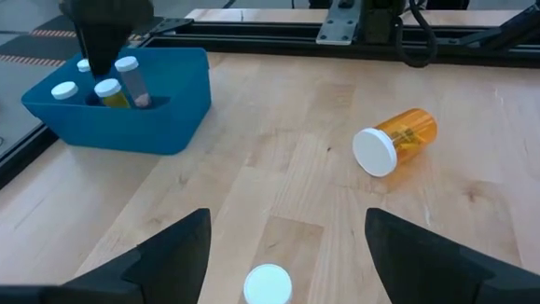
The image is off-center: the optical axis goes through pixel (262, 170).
Prompt: Give the small bottle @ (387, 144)'s location relative to the fingertip point as (x, y, z) in m; axes follow the camera with x forward, y left, z up.
Response: (0.141, -0.094, 0.041)

